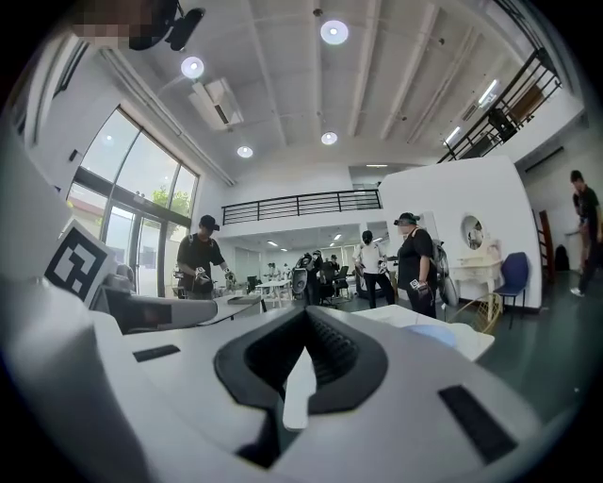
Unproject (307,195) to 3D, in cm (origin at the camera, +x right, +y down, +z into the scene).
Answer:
(6.1, -153.6, 503.8)

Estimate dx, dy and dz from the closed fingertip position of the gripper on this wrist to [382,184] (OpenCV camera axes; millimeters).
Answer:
(2624, -1876, 4224)

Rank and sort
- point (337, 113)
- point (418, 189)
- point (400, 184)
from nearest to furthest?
1. point (418, 189)
2. point (400, 184)
3. point (337, 113)

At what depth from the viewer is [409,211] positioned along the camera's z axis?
3.15 meters

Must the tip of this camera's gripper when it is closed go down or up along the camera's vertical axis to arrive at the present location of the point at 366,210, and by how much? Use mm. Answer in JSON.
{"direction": "up", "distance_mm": 991}

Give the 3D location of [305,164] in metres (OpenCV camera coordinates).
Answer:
(-0.008, -2.940, 5.327)

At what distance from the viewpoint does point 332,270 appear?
3249 mm

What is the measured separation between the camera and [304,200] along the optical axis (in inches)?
199.29

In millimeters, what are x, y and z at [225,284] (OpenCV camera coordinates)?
(-2997, 1731, 4765)

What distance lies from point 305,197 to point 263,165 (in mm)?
2375

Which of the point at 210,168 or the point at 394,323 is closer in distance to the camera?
the point at 394,323

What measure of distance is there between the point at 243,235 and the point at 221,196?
1951 millimetres

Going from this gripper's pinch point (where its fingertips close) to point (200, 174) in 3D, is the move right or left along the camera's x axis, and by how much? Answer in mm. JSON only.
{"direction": "left", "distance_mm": 3761}

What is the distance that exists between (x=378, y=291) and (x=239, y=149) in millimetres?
5950

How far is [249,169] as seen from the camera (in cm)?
546.7

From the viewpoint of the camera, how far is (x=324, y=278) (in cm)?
307.8

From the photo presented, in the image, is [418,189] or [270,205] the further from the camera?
[270,205]

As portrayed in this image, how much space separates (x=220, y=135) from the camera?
13.283 feet

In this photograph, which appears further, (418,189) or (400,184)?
(400,184)

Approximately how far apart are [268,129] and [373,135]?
14.571ft

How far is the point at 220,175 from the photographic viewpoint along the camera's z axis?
16.074 ft

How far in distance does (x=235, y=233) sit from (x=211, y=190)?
186.2 centimetres

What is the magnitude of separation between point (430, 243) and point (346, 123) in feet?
18.74

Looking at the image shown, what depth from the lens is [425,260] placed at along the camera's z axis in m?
1.14

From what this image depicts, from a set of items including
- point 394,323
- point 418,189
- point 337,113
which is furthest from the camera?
point 337,113

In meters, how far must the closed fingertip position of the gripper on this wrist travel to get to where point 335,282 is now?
3.77

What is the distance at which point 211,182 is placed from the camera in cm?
453.1
